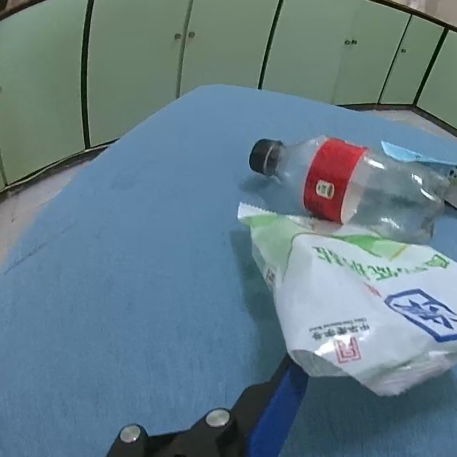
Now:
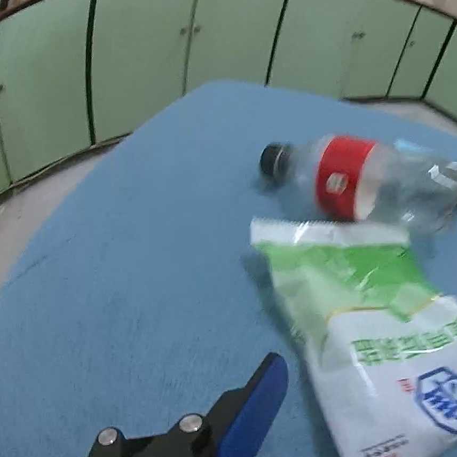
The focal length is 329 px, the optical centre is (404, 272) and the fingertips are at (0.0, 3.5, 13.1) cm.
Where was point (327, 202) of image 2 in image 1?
[315, 206]
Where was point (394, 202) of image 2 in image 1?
[378, 206]
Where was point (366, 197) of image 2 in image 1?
[351, 200]
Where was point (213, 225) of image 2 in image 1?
[203, 214]
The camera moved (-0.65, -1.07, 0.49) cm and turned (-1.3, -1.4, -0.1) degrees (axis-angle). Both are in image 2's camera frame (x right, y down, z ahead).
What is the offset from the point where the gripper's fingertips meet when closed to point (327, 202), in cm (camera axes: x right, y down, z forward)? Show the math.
Same point in image 1: (315, 206)
Lens distortion: too large to triangulate
Estimated depth ≈ 20.5 cm
Right of the camera ≈ -4.9 cm
Down from the camera ≈ -4.5 cm
Offset = (right, down, depth) - fingertips = (-4.9, -4.5, 20.5) - (0.0, 3.5, 13.1) = (-4.9, -8.0, 7.4) cm
Between the fingers? no
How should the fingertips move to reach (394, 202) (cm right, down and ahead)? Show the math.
Same point in image 1: (378, 206)
Lens distortion: small
Without the rotation = (378, 206) rotated by (1.3, 1.4, 0.1) degrees = (386, 198)
Parallax in x = 386 - 394 = -8 px, too small to triangulate
Estimated depth ≈ 20.0 cm
Right of the camera = (x - centre x) · depth / focal length = (394 - 404) · 20.0 / 329 = -0.6 cm
Down from the camera = (y - centre y) · depth / focal length = (202 - 272) · 20.0 / 329 = -4.3 cm
Offset = (right, down, depth) - fingertips = (-0.6, -4.3, 20.0) - (0.0, 3.5, 13.1) = (-0.6, -7.8, 6.9) cm
Between the fingers? no
